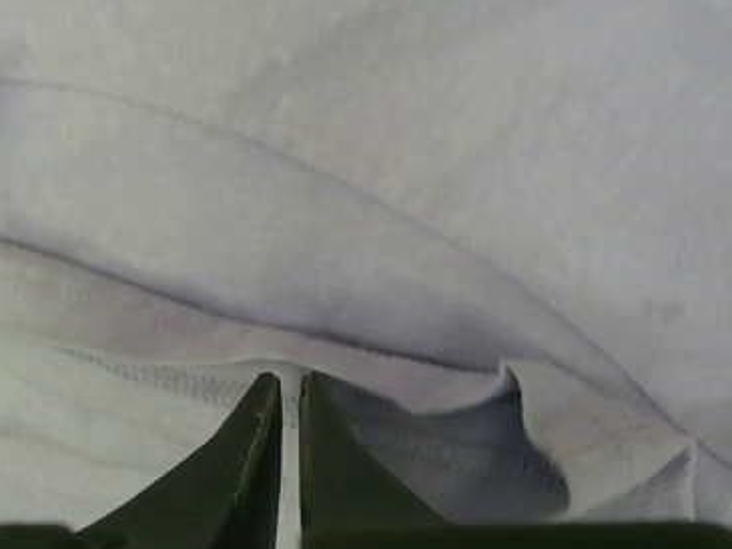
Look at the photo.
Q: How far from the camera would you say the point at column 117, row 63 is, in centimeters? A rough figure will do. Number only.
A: 18
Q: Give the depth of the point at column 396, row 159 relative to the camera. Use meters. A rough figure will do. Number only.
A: 0.16
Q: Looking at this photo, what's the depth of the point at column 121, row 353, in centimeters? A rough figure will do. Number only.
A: 17
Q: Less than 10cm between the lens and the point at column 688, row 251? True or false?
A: False.
